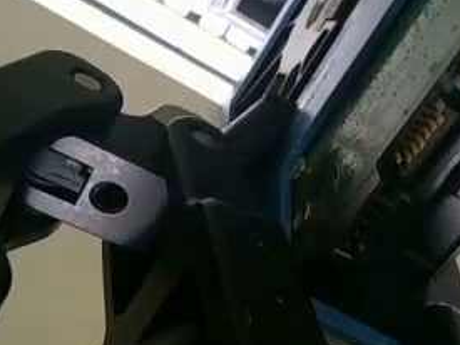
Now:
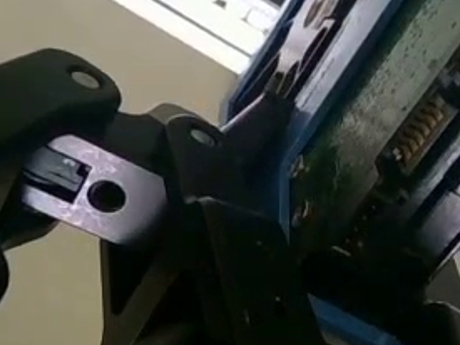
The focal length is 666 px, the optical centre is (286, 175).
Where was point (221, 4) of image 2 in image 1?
[194, 18]
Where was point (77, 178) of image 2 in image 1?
moved
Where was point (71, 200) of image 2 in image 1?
moved
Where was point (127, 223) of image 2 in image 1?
moved
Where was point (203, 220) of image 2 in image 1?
on the gripper
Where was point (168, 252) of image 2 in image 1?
on the gripper
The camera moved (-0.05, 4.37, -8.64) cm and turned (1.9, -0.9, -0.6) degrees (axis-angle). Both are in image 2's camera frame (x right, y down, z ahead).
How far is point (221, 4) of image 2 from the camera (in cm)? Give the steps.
Same point in image 1: (194, 18)
Lens distortion: small
Without the rotation = (194, 18) rotated by (-1.9, 0.9, 0.6) degrees = (207, 41)
Disparity in y = 41 − 4 = 37 px
Pixels from centre = 41 − 175 = -134 px
Depth = (focal length × move down − pixels from centre × move ahead) ÷ disparity = (666 × 4.37 − (-134) × (-8.64)) ÷ 37 = (2910.42 − 1157.76) ÷ 37 = 1752.66 ÷ 37 = 47.4 cm
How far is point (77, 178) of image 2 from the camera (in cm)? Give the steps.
Same point in image 1: it moved, so can't triangulate
Estimated depth ≈ 10.5 cm
